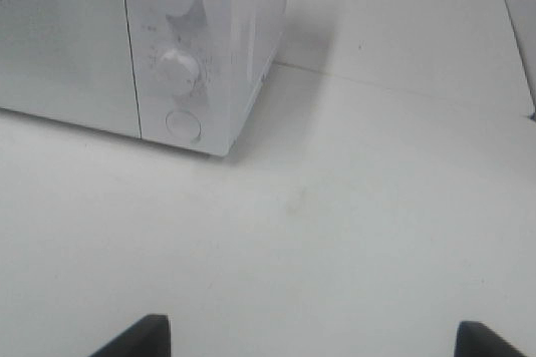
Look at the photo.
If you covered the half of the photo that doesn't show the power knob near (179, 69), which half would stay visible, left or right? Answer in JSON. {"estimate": "left"}
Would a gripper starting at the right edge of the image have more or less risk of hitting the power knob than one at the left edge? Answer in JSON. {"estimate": "less"}
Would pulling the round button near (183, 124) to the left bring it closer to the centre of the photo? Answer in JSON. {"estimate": "no"}
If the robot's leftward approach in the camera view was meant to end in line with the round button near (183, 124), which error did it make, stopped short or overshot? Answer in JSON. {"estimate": "stopped short"}
